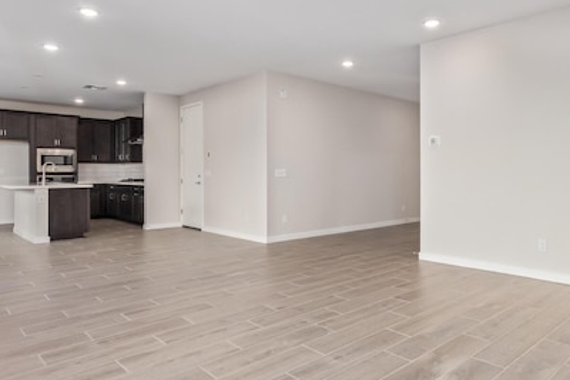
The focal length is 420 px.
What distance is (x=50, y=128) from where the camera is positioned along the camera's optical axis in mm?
9614

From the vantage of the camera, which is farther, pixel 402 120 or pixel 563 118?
pixel 402 120

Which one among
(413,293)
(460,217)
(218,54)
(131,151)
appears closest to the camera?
(413,293)

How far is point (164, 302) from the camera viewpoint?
376 cm

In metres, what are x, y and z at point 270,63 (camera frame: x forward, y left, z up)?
(6.18, 0.20, 1.89)

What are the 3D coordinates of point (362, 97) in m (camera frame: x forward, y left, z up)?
(8.02, -1.54, 1.82)

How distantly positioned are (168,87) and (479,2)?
19.3 feet

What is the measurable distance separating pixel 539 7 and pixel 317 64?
10.3ft

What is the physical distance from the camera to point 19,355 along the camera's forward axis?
2.78 m

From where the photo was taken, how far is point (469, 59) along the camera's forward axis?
460 centimetres

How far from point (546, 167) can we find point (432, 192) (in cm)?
132

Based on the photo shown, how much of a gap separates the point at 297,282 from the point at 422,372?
2075 mm

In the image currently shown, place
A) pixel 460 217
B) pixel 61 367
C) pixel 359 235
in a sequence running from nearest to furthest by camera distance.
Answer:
pixel 61 367
pixel 460 217
pixel 359 235

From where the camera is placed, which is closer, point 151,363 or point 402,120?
point 151,363

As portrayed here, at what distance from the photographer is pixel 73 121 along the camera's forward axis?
9.88 metres

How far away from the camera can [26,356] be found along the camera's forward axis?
2.75 meters

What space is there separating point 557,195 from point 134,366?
3965mm

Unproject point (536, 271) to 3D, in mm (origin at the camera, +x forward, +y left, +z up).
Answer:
(4157, -2596, -833)

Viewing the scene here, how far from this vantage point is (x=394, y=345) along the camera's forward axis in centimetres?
271

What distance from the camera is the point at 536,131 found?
4.08 metres

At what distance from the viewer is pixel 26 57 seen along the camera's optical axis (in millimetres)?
6032

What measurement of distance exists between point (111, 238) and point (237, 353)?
5415 millimetres

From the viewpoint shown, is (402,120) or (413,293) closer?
(413,293)
